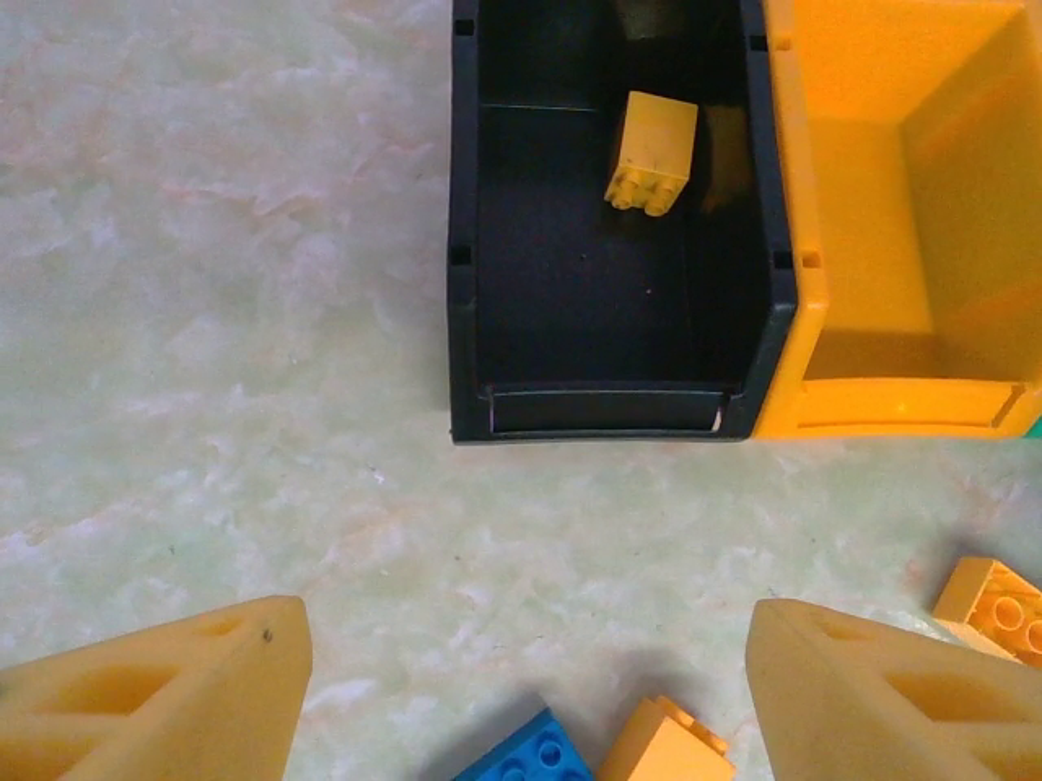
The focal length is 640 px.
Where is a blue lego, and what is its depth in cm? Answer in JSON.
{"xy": [538, 752], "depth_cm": 23.3}
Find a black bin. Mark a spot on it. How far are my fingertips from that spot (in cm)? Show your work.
Where the fingertips would meet: pixel (528, 589), depth ≈ 9.5 cm
Black bin: pixel (603, 321), depth ≈ 29.2 cm
Forward = object depth − fingertip depth = 29.2 − 9.5 = 19.7 cm
Right of the fingertips ≈ 3.6 cm
Down from the fingertips ≈ -6.1 cm
Distance = √(forward² + right² + down²) = √(19.7² + 3.6² + (-6.1)²) = 20.9 cm
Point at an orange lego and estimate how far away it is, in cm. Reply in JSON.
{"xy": [989, 606], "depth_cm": 26.3}
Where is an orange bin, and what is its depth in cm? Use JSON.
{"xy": [909, 98], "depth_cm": 30.7}
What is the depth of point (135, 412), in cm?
26.8
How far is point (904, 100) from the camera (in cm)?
30.8
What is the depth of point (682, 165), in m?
0.278
